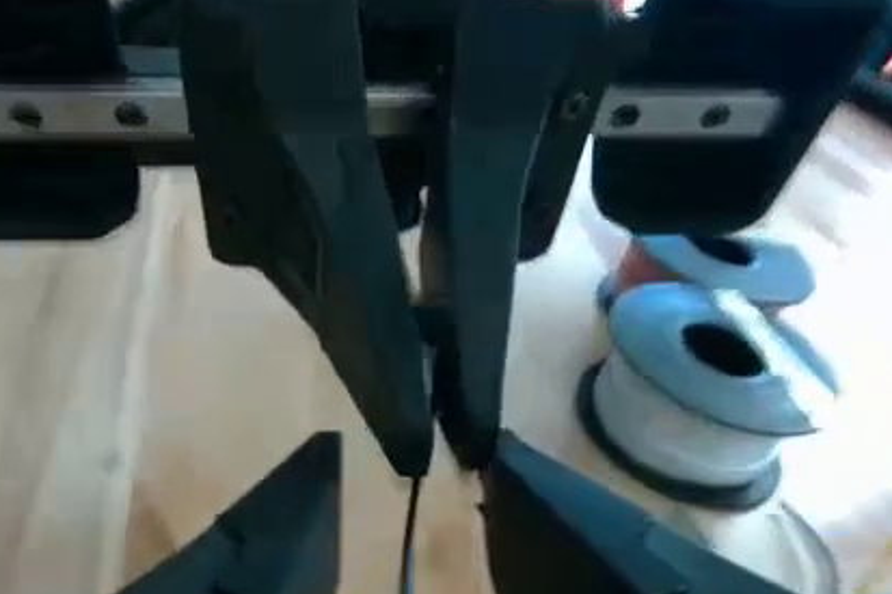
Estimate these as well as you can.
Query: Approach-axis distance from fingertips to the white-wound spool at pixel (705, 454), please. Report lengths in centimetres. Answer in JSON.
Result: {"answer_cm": 7.4}
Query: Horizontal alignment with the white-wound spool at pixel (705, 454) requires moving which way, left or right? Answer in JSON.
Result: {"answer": "right"}
